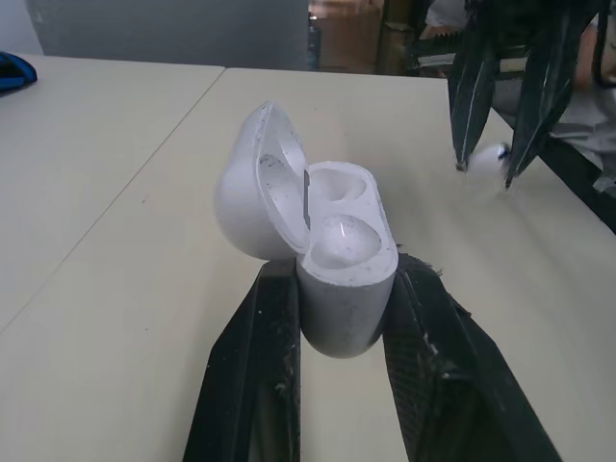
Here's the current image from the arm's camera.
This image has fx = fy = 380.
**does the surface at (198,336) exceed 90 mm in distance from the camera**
yes

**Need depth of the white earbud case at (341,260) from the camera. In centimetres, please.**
Depth: 7.7 cm.

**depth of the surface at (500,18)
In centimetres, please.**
14.6 cm, roughly.

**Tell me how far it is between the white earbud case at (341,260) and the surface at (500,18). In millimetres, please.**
Somewhere around 132 mm.

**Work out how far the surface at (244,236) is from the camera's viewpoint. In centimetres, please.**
The depth is 7.8 cm.

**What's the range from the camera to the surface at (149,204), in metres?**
About 0.308 m.

